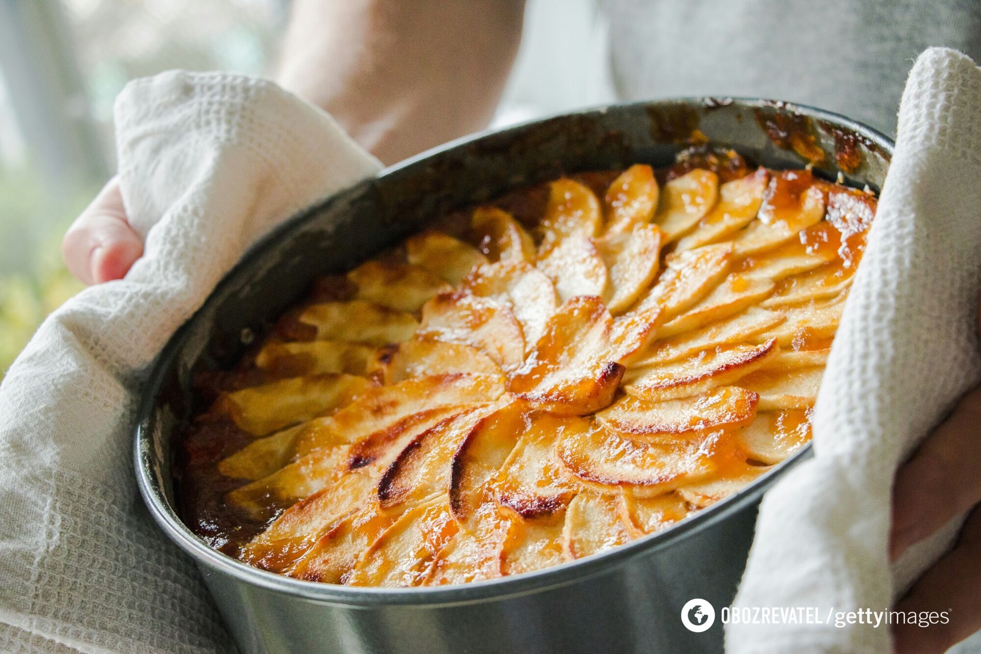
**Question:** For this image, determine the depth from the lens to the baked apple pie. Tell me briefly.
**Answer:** Approximately 403 millimeters.

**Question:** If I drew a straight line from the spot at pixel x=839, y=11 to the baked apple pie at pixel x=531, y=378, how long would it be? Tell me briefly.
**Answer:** About 195 millimeters.

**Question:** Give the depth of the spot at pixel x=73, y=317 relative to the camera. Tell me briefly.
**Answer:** Approximately 397 millimeters.

